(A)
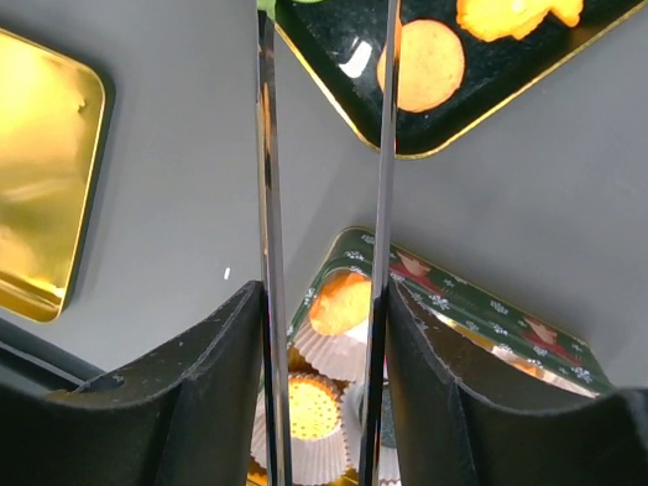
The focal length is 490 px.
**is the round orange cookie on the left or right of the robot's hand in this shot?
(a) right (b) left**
(a) right

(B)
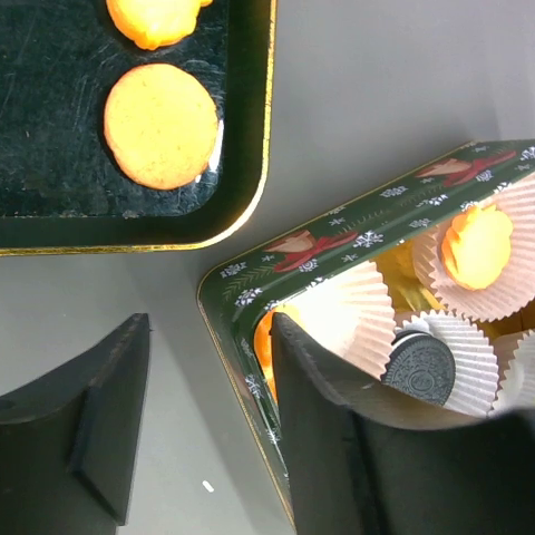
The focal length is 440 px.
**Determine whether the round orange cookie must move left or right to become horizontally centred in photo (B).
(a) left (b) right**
(b) right

